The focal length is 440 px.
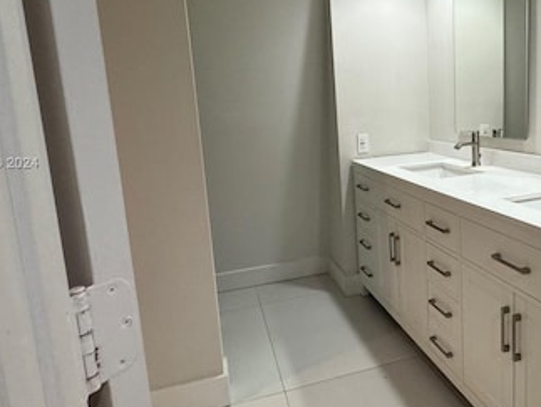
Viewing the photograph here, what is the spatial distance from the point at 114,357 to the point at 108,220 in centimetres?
13

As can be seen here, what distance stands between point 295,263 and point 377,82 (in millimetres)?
1387

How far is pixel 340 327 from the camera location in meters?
2.49

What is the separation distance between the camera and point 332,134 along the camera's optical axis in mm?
2841

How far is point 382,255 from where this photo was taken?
93.7 inches

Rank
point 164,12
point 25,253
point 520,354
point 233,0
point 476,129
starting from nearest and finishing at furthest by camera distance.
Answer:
point 25,253
point 520,354
point 164,12
point 476,129
point 233,0

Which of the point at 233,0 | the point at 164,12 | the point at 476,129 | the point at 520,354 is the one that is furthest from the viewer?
the point at 233,0

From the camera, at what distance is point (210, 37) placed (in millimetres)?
2746

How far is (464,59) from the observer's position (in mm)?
2284

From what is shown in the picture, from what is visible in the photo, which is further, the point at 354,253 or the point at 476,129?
the point at 354,253

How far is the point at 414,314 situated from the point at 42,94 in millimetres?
1970

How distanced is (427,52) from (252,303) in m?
2.00

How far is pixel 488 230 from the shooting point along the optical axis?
4.43ft

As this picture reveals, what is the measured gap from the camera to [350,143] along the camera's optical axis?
8.95 ft

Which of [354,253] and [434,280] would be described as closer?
[434,280]

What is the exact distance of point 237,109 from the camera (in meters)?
2.89

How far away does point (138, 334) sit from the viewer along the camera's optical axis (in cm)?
50

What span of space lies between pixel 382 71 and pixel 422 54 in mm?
316

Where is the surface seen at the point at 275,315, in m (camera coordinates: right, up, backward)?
(0.07, -0.66, -2.73)

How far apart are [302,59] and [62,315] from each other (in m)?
2.66

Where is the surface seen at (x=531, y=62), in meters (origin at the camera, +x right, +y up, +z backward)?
(1.22, 0.65, -1.77)

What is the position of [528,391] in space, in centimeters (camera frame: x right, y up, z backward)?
(79, -57, -125)

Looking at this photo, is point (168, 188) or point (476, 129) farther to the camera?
point (476, 129)
